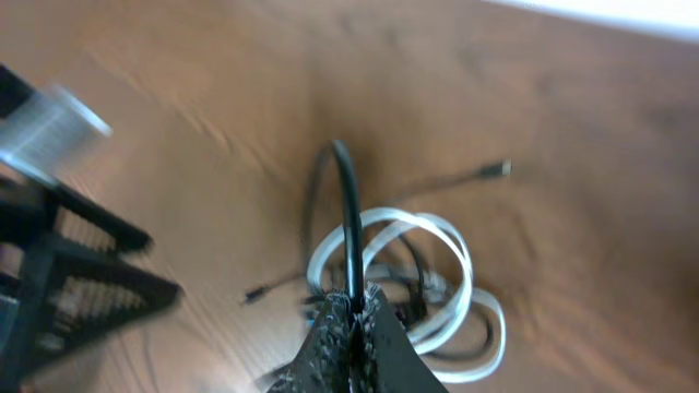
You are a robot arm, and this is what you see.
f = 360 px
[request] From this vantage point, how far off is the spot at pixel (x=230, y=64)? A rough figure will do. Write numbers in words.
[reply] twenty inches
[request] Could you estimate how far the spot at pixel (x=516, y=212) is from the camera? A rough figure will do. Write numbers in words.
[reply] thirteen inches
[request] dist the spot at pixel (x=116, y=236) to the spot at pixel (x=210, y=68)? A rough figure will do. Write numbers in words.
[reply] fourteen inches
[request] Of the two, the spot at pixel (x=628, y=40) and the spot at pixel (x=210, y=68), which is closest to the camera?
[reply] the spot at pixel (x=628, y=40)
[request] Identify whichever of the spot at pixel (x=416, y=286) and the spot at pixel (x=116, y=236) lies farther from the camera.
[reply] the spot at pixel (x=416, y=286)
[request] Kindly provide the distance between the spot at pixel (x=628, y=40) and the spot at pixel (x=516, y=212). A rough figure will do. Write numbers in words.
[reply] eight inches
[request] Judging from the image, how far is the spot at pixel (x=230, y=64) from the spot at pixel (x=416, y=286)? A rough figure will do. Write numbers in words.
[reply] sixteen inches
